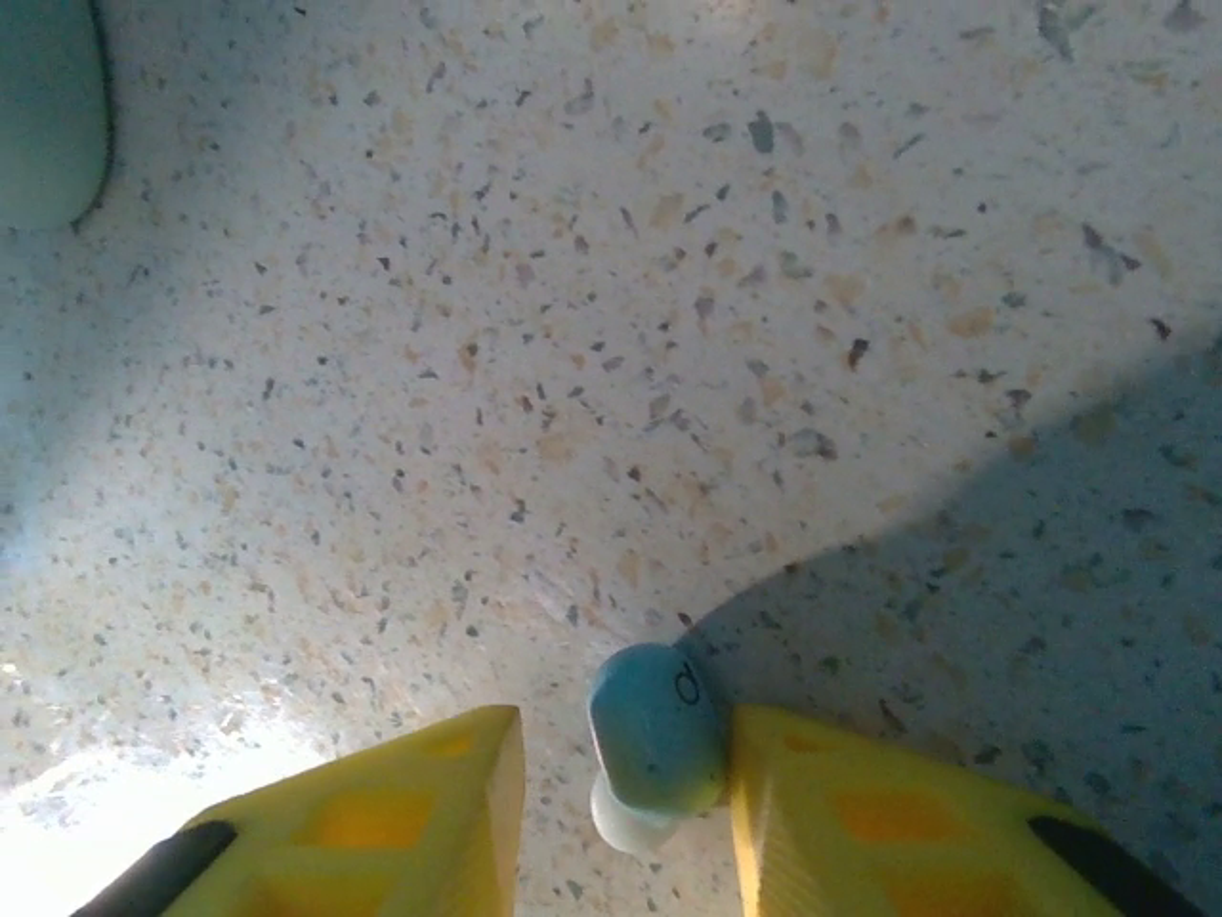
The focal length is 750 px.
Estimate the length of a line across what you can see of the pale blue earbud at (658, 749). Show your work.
Real size ≈ 2.6 cm
Endpoints: (654, 644), (663, 840)
Size in pixels = √((663 − 654)² + (840 − 644)²) = 196 px
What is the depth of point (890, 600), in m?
0.087
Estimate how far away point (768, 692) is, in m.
0.095
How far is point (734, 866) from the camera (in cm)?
9.9
